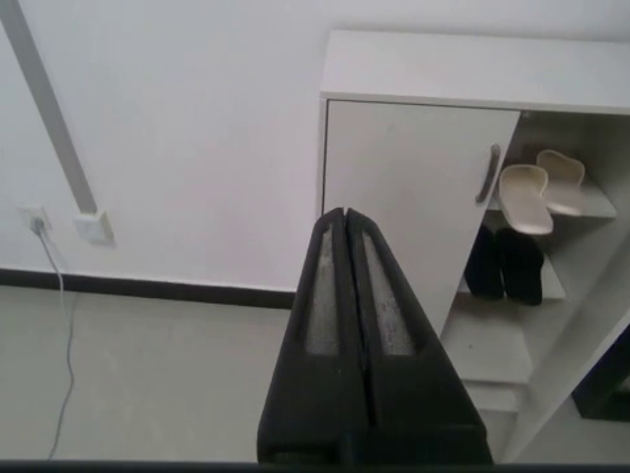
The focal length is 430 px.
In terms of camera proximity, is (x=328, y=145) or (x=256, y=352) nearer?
(x=328, y=145)

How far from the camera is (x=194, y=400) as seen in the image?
3.449 ft

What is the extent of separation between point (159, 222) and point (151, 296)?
0.282m

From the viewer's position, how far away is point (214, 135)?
2.959 feet

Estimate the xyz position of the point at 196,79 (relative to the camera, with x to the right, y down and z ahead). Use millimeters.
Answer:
(-228, -301, 826)

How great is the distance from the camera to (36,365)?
3.626ft

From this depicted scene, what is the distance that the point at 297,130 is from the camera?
0.885 meters

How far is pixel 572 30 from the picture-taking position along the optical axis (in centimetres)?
73.6

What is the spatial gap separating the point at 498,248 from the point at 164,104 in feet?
2.475

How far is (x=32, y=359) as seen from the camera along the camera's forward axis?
111.7 centimetres

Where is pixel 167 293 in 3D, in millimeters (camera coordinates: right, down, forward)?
(-423, 164, 1227)

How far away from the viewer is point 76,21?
2.524 ft

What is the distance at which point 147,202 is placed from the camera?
102.9 cm

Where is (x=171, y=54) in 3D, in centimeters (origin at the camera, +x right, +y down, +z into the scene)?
(-26.6, -33.7, 79.8)

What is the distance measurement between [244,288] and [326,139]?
714mm

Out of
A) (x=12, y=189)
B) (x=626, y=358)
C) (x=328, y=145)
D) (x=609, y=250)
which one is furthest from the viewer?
(x=12, y=189)

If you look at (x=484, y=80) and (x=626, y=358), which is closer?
(x=484, y=80)

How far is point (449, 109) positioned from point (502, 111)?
6.6cm

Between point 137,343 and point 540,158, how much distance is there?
105.1cm

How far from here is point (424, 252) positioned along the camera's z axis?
28.03 inches

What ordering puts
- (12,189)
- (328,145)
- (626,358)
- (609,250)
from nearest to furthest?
(328,145)
(609,250)
(626,358)
(12,189)

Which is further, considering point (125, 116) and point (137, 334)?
point (137, 334)

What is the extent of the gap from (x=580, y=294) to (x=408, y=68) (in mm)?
535
